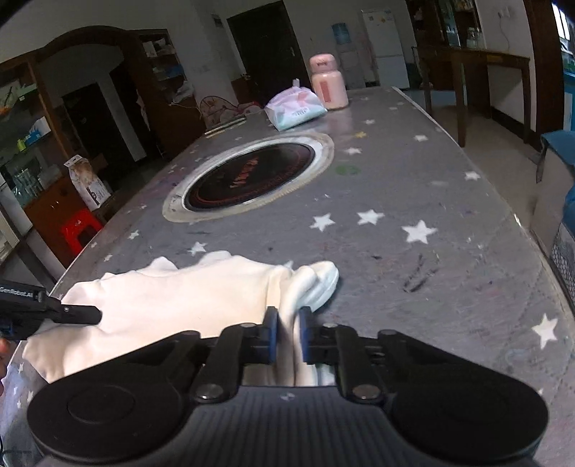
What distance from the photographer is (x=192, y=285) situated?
19.8 centimetres

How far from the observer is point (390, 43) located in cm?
296.3

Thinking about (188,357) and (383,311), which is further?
(383,311)

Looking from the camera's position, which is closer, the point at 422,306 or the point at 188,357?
the point at 188,357

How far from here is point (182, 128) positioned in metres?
3.404

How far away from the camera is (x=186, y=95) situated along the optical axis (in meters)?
3.438

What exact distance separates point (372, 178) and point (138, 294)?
0.281m

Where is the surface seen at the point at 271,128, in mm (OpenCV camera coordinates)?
(-39, -301, 625)

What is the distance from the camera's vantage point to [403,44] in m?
3.079

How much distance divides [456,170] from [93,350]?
42.4 centimetres

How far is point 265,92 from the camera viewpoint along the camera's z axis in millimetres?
4224

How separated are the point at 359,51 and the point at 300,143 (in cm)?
438.6

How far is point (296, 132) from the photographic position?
53.9cm

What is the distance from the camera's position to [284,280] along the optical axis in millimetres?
164

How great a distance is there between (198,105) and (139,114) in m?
1.082

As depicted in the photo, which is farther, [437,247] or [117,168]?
[117,168]

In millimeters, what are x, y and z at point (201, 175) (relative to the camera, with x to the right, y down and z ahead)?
(-177, -149, 514)

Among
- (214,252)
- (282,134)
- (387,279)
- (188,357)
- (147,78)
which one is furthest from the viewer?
(147,78)

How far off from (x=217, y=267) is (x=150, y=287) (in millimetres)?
66

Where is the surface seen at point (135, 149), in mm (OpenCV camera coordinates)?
(-2780, -1796, 4074)

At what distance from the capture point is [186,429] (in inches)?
1.62

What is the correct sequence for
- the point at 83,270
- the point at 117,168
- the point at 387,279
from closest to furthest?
the point at 387,279
the point at 83,270
the point at 117,168

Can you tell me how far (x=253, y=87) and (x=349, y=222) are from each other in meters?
4.686
